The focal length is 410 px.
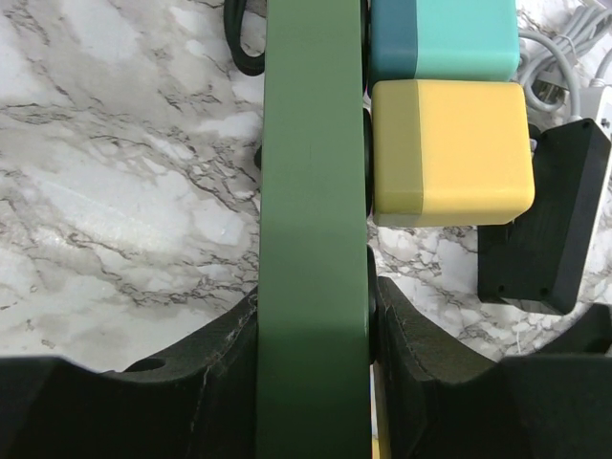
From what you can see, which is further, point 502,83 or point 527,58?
point 527,58

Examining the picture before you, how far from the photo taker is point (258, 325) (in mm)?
101

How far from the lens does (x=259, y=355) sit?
99 mm

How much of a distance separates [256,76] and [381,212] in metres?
0.198

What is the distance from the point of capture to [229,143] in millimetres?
268

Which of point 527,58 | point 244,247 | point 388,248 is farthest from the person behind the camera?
point 527,58

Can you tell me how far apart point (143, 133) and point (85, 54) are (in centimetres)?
5.0

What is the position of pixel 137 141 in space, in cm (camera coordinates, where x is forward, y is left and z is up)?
(24.6, 9.5, 5.0)

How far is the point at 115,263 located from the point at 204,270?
0.047 metres

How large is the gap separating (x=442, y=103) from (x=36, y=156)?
208 millimetres

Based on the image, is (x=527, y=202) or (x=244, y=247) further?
(x=244, y=247)

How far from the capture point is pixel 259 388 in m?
0.097

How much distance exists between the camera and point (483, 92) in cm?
11.7

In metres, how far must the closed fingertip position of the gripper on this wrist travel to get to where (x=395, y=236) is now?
0.177

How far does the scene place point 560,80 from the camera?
354 millimetres

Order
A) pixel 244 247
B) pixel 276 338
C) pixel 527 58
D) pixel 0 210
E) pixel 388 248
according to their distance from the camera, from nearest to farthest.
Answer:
pixel 276 338 → pixel 0 210 → pixel 244 247 → pixel 388 248 → pixel 527 58

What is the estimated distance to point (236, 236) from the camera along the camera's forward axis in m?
0.265

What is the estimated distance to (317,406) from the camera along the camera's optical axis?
3.80 inches

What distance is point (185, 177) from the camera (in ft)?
0.838

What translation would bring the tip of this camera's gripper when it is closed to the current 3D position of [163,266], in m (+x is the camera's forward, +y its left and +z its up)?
(0.097, 0.089, -0.001)

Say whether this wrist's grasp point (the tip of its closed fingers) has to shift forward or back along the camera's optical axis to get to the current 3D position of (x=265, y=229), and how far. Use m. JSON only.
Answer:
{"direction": "back", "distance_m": 0.042}

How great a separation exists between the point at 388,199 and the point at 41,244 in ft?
0.634

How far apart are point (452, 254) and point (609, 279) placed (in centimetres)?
24.2

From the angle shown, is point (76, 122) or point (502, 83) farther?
point (76, 122)

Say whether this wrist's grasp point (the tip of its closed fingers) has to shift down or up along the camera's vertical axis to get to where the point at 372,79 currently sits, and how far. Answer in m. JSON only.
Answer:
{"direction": "up", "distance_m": 0.067}

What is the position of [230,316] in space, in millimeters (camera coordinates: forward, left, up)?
(105, 18, -22)

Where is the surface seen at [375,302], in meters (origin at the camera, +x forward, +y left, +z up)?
(0.114, -0.020, -0.020)
